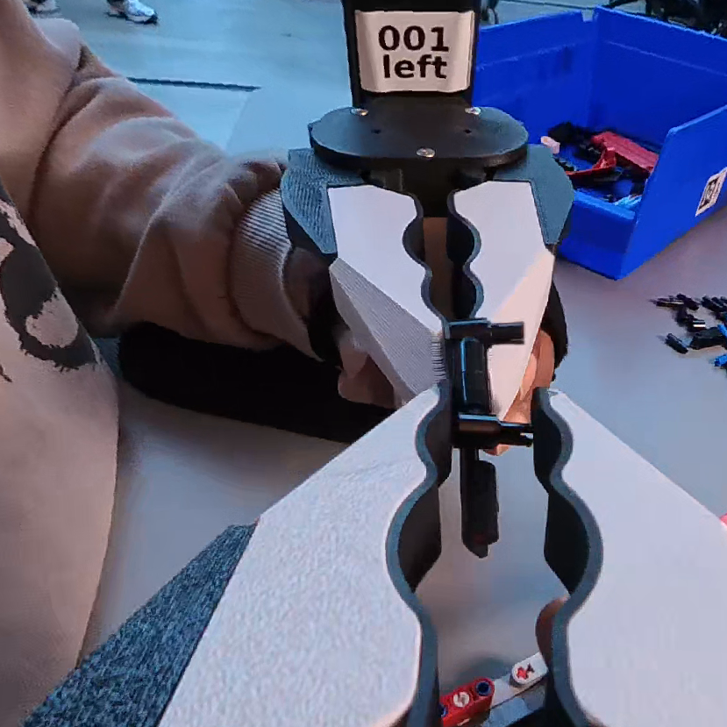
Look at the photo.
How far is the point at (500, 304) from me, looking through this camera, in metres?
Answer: 0.174 m.
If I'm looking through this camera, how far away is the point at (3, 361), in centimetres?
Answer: 27.2 cm.
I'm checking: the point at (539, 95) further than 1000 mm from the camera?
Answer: No.
